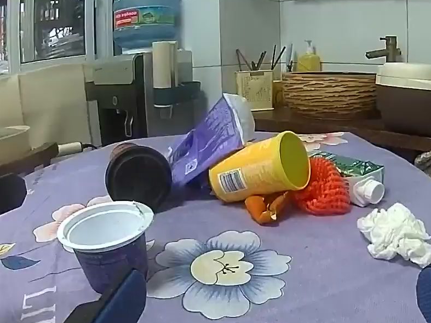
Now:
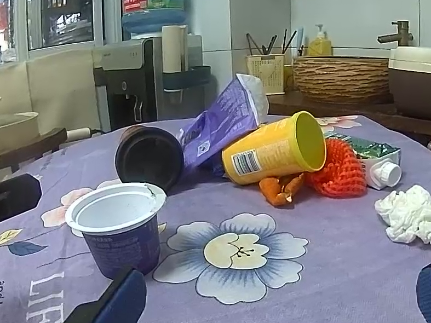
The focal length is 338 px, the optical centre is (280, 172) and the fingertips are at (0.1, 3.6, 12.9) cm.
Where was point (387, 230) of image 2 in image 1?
[369, 247]
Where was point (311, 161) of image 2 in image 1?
[295, 180]
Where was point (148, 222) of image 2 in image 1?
[136, 240]
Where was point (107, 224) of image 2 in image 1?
[97, 241]
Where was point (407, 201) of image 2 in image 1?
[388, 218]
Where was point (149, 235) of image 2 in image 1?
[137, 252]
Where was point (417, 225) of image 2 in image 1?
[397, 243]
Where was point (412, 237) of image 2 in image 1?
[392, 254]
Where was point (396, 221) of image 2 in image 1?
[377, 239]
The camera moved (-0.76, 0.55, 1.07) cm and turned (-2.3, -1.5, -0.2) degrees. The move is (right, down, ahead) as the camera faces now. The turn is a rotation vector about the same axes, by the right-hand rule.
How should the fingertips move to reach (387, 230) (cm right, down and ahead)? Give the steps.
Match in image 1: (369, 247)
Lens distortion: too large to triangulate
Depth ≈ 31.6 cm
Right of the camera ≈ 10.4 cm
Down from the camera ≈ 5.7 cm
From the fingertips = (right, down, depth) - fingertips = (10.4, 5.7, 31.6) - (0.1, 3.6, 12.9) = (10.3, 2.1, 18.7) cm
Between the fingers? no
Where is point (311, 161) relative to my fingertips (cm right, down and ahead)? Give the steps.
Match in image 1: (295, 180)
Lens distortion: small
Corrected for the turn = (295, 180) rotated by (2.3, 1.5, 0.2) degrees = (304, 166)
Shift in x = 304 - 311 = -7 px, too small to triangulate
Depth ≈ 38.7 cm
Right of the camera = (x - centre x) × depth / focal length = (311 - 280) × 38.7 / 338 = 3.5 cm
Down from the camera = (y - centre y) × depth / focal length = (161 - 172) × 38.7 / 338 = -1.3 cm
From the fingertips = (right, down, depth) - fingertips = (3.5, -1.3, 38.7) - (0.1, 3.6, 12.9) = (3.4, -4.9, 25.8) cm
Between the fingers? no
